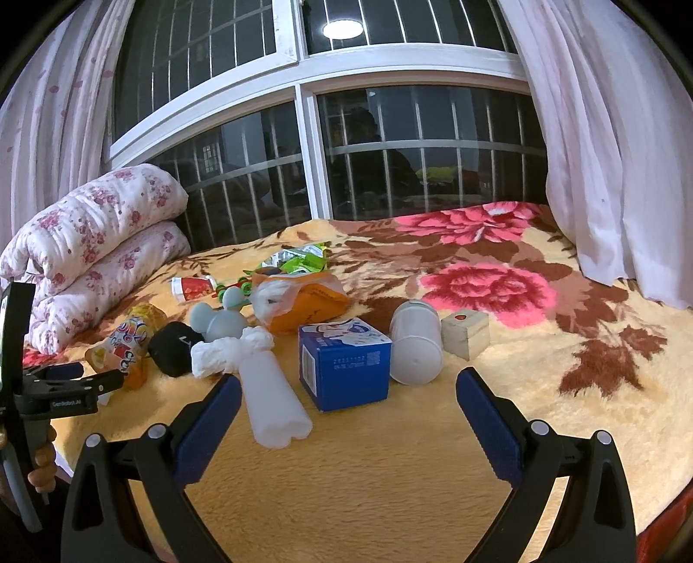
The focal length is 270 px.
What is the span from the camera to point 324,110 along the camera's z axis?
1.987 feet

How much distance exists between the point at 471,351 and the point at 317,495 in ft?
0.584

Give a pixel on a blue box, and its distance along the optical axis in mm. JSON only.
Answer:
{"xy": [344, 368], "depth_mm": 171}

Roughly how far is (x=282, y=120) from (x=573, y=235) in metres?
0.824

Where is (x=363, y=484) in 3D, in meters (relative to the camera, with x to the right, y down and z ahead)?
(0.008, 0.108, 0.129)

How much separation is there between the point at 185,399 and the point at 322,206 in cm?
58.0

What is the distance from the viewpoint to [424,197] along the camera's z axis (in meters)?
0.728

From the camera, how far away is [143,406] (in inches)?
7.24

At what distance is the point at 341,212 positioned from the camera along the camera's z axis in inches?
31.10

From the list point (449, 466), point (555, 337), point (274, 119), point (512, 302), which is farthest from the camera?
point (274, 119)

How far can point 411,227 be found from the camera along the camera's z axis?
0.615 meters

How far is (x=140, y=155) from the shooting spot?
59.8 centimetres

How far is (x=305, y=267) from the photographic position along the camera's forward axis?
0.420 m

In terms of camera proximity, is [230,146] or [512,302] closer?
[512,302]

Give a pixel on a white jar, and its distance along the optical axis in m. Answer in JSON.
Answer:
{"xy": [415, 344], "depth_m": 0.200}

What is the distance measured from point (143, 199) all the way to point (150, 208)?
3.9cm

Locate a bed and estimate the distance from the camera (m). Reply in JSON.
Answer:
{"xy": [541, 389], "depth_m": 0.155}

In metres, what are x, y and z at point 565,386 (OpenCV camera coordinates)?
(0.165, 0.066, 0.146)

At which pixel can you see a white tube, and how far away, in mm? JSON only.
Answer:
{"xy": [272, 398], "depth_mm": 161}

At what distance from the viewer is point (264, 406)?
0.153 meters

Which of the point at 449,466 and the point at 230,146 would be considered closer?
the point at 449,466
